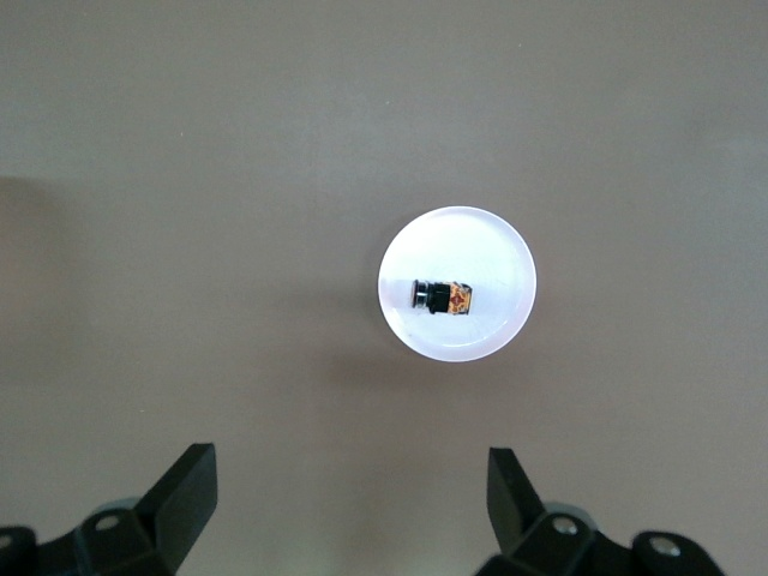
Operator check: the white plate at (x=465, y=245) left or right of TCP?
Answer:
right
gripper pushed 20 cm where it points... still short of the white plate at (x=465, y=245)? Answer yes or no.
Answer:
yes
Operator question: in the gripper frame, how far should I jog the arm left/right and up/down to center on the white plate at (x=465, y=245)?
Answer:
right 10.8 cm / up 6.7 cm
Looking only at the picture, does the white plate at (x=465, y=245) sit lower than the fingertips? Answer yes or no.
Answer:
no
